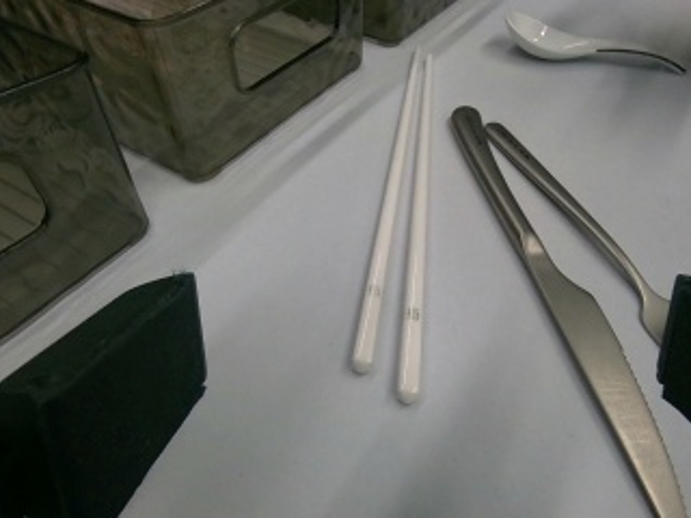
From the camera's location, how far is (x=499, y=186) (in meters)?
0.23

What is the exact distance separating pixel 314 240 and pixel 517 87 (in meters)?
0.18

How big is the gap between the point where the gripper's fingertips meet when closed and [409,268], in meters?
0.09

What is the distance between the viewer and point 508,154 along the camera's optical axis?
0.25 meters

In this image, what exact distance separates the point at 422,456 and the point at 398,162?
146mm

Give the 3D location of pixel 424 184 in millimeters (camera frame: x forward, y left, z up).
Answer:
(231, -39, 37)

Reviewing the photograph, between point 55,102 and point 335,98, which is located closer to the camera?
point 55,102

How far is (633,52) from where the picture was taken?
1.013 feet

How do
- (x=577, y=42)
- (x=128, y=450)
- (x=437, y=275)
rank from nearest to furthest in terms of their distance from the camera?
(x=128, y=450)
(x=437, y=275)
(x=577, y=42)

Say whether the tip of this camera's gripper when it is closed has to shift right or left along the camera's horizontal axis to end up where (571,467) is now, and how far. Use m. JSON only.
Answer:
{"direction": "right", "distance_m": 0.053}

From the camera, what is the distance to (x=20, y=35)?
17.3 centimetres

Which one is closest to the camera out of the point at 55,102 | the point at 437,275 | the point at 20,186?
the point at 55,102

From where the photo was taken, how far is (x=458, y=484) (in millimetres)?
144

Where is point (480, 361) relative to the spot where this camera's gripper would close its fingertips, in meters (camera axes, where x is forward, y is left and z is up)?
(0.059, -0.030, -0.031)

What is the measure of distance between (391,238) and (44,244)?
5.17 inches

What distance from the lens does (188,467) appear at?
0.15 meters

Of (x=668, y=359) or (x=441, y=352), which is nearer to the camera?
(x=668, y=359)

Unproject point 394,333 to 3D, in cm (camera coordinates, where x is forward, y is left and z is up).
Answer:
(18.0, -1.9, -2.9)

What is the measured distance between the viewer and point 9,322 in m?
0.18

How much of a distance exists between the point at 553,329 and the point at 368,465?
9.0 cm

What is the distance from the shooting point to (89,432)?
61 millimetres

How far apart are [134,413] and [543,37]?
347mm

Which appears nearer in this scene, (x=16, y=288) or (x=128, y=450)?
(x=128, y=450)

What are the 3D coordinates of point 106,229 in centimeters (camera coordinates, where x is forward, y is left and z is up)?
(19.4, 9.4, 1.2)

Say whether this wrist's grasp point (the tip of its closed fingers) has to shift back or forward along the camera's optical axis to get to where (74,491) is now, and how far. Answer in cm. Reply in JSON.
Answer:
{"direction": "back", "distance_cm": 5.3}

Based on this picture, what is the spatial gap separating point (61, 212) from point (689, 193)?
287 mm

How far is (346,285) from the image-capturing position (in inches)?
7.63
